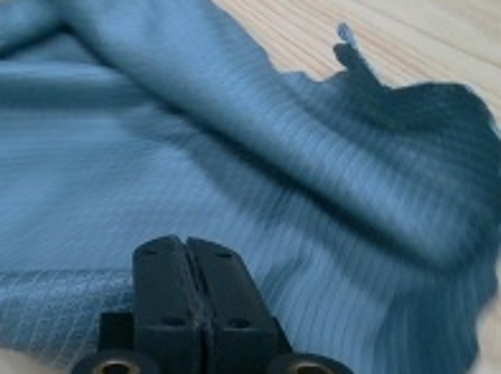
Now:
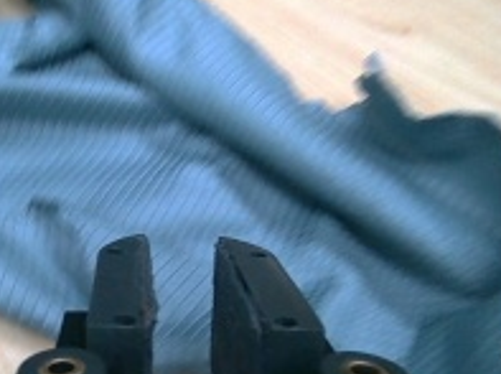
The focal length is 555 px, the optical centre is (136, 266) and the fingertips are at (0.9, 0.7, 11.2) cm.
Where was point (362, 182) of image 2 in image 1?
[332, 158]
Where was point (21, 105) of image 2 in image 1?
out of view
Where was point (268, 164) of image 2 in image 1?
[240, 142]
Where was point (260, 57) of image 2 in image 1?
[232, 30]
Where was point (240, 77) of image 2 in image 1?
[211, 53]
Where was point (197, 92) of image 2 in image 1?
[168, 71]
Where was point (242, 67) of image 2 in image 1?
[214, 42]
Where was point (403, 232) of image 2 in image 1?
[373, 209]
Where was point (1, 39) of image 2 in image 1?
out of view
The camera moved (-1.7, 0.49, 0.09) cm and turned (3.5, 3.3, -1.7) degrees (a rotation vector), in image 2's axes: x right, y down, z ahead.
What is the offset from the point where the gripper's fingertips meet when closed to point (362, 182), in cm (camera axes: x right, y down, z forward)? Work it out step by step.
Match in image 1: (332, 158)
Lens distortion: small
Without the rotation = (332, 158) rotated by (-3.5, -3.3, 1.7) degrees = (298, 200)
Disparity in x = 298 − 362 = -64 px
Pixels from centre = 298 − 136 = 162 px
Depth = (focal length × move right − pixels from centre × move ahead) ÷ disparity = (555 × (-1.7) − 162 × 0.09) ÷ (-64) = (-943.5 − 14.58) ÷ (-64) = -958.08 ÷ (-64) = 15.0 cm
Right of the camera = (x − centre x) × depth ÷ focal length = (362 − 136) × 15.0 ÷ 555 = 6.1 cm
Down from the camera = (y − centre y) × depth ÷ focal length = (182 − 266) × 15.0 ÷ 555 = -2.3 cm
Offset = (right, down, depth) − fingertips = (6.1, -2.3, 15.0) − (0.9, 0.7, 11.2) = (5.2, -3.0, 3.8) cm
Is that point where the fingertips would close? no
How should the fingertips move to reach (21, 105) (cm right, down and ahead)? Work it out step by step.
Match in image 1: out of view, so can't triangulate
Depth by eye ≈ 16.9 cm
Right of the camera = (x − centre x) × depth ÷ focal length = (21 − 136) × 16.9 ÷ 555 = -3.5 cm
Down from the camera = (y − centre y) × depth ÷ focal length = (105 − 266) × 16.9 ÷ 555 = -4.9 cm
Offset = (right, down, depth) − fingertips = (-3.5, -4.9, 16.9) − (0.9, 0.7, 11.2) = (-4.4, -5.6, 5.7) cm
Is that point where the fingertips would close? no
